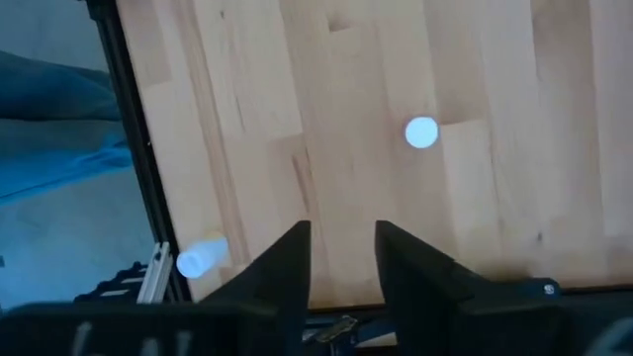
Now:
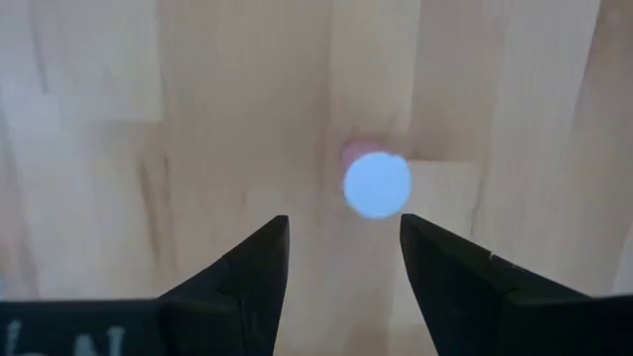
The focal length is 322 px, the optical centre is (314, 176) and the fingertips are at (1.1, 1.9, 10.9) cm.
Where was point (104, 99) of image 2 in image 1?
[273, 127]
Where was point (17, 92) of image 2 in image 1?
[231, 134]
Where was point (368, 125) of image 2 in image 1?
[413, 109]
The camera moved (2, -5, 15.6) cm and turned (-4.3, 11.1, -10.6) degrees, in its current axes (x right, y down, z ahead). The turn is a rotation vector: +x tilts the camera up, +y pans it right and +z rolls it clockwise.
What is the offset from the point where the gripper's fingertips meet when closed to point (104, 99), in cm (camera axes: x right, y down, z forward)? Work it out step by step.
In image 1: (273, 127)
Lens distortion: small
Without the rotation = (273, 127) rotated by (4.3, -11.1, 10.6) degrees = (219, 86)
Disparity in x = 219 - 104 = 115 px
Pixels from centre = 219 - 314 = -95 px
Depth = (focal length * move right - pixels from centre * move ahead) / disparity = (322 * 2 - (-95) * 15.6) / 115 = (644 - (-1482)) / 115 = 2126 / 115 = 18.5 cm
Right of the camera ≈ -12.3 cm
Down from the camera ≈ -4.5 cm
From the fingertips = (right, down, depth) - fingertips = (-12.3, -4.5, 18.5) - (1.1, 1.9, 10.9) = (-13.4, -6.4, 7.6) cm
Between the fingers? no
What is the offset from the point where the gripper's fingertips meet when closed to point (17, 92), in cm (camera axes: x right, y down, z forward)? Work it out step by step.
In image 1: (231, 134)
Lens distortion: small
Without the rotation = (231, 134) rotated by (4.3, -11.1, 10.6) degrees = (171, 83)
Disparity in x = 171 - 17 = 154 px
Pixels from centre = 171 - 314 = -143 px
Depth = (focal length * move right - pixels from centre * move ahead) / disparity = (322 * 2 - (-143) * 15.6) / 154 = (644 - (-2230.8)) / 154 = 2874.8 / 154 = 18.7 cm
Right of the camera ≈ -17.5 cm
Down from the camera ≈ -4.9 cm
From the fingertips = (right, down, depth) - fingertips = (-17.5, -4.9, 18.7) - (1.1, 1.9, 10.9) = (-18.6, -6.8, 7.8) cm
Between the fingers? no
